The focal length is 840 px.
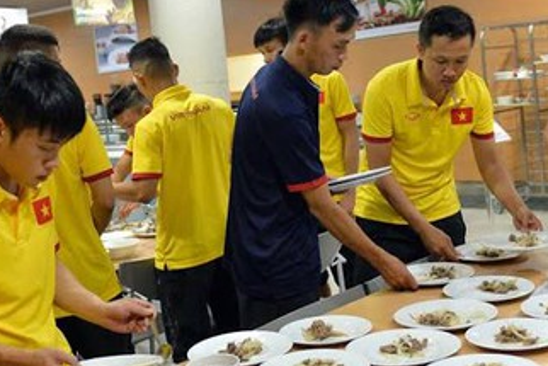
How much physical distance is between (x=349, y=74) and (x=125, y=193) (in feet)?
21.8

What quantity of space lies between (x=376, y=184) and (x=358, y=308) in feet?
2.48

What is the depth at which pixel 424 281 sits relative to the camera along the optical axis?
8.41 feet

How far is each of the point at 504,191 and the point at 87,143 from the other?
5.05 ft

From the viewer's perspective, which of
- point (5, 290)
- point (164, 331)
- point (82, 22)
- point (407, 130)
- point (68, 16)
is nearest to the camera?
point (5, 290)

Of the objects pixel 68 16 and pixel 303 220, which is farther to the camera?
pixel 68 16

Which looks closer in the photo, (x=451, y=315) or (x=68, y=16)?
(x=451, y=315)

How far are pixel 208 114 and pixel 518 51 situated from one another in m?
5.88

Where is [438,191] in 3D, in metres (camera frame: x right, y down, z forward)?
(0.65, 0.03, 3.28)

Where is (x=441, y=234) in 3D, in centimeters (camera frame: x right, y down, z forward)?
(57, 17, 286)

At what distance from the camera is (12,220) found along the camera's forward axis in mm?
1833

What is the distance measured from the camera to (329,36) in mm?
2498

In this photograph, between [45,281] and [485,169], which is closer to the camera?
[45,281]

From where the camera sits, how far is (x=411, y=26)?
9294 millimetres

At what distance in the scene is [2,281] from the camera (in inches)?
71.1

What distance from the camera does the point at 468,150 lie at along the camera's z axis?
905cm

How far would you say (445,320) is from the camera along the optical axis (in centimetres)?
217

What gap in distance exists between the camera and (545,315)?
6.96 ft

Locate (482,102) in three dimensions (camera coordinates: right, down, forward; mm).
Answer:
(824, -316, 3272)

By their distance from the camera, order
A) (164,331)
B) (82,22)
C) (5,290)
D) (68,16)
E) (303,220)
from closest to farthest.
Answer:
(5,290) → (303,220) → (164,331) → (82,22) → (68,16)

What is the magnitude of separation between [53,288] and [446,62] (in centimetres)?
164

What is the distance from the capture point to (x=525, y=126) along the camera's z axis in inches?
340

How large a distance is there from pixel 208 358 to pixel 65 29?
1250cm
